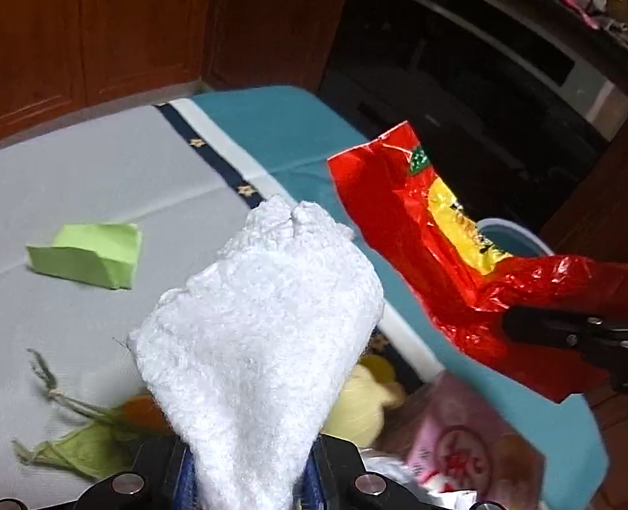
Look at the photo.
Distance between the point at (483, 129) and the point at (458, 119) please
Answer in mm.
Roughly 54 mm.
If I'm looking through this camera, how far away is the point at (483, 129)? Answer in mm.
Roughly 693 mm.
Along the viewing direction, how far away is the point at (266, 28)? Answer in mm.
Roughly 966 mm.
I'd like the distance from the camera to the point at (76, 150). Answer in mm.
Roughly 348 mm.
Where along the depth axis is the point at (525, 91), counting from the camera? Answer in mm.
Roughly 596 mm.
Find the distance between the point at (496, 349) and the camera. Answer in mm.
Roughly 189 mm.
